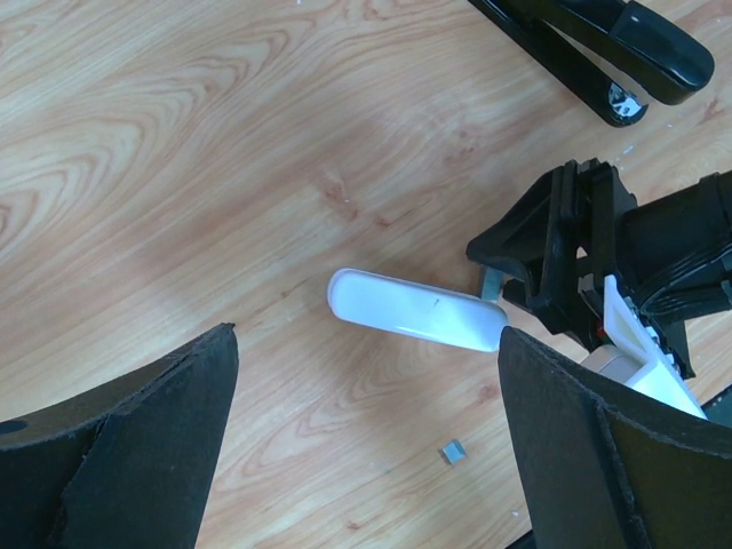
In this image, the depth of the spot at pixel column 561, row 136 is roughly 13.2 inches.
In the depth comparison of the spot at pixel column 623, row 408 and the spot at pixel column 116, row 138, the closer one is the spot at pixel column 623, row 408.
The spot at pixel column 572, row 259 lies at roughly 9.1 inches from the camera.
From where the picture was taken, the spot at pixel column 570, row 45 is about 12.7 inches away.
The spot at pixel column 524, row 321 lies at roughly 13.6 inches from the camera.
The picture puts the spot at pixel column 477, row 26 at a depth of 12.4 inches.
